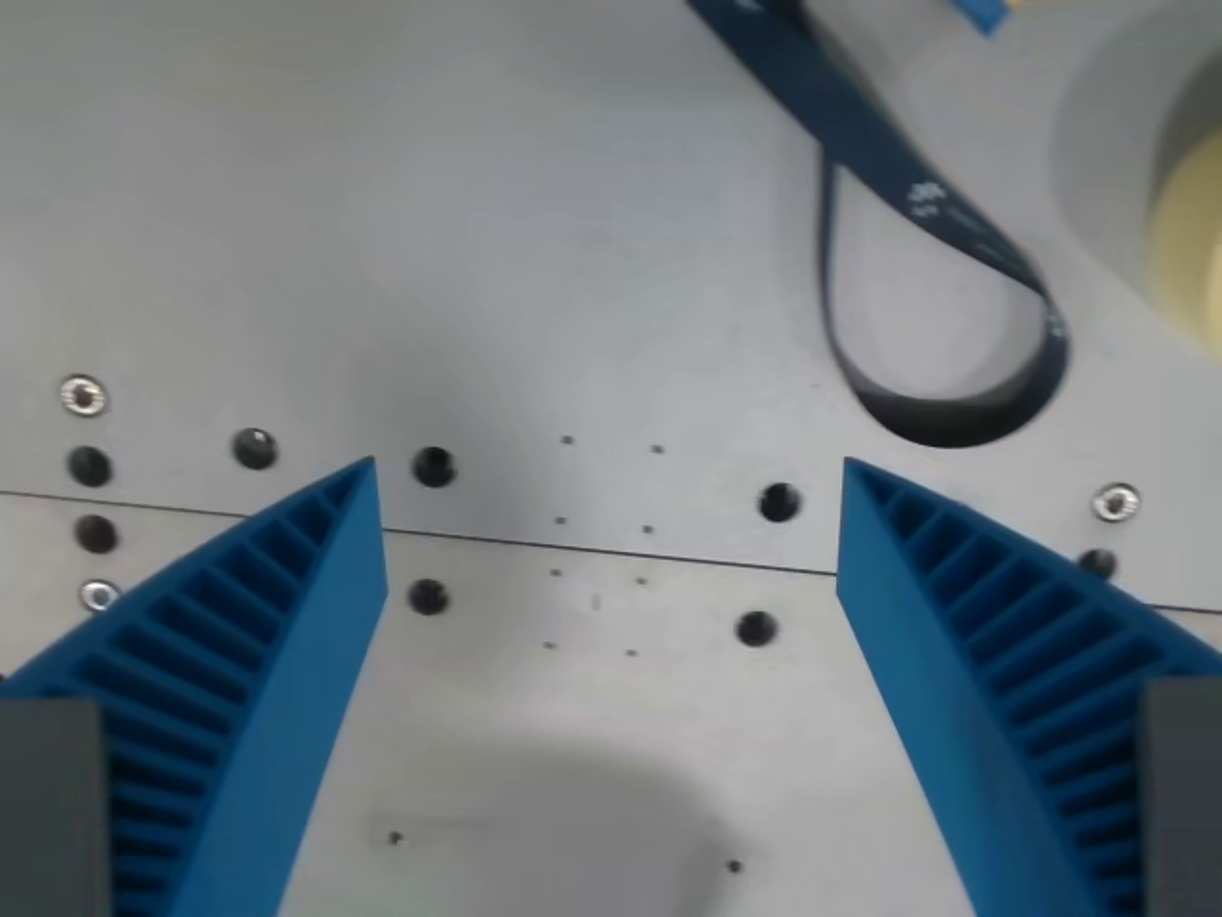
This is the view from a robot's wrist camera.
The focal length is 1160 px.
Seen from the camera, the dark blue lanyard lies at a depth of 380mm.
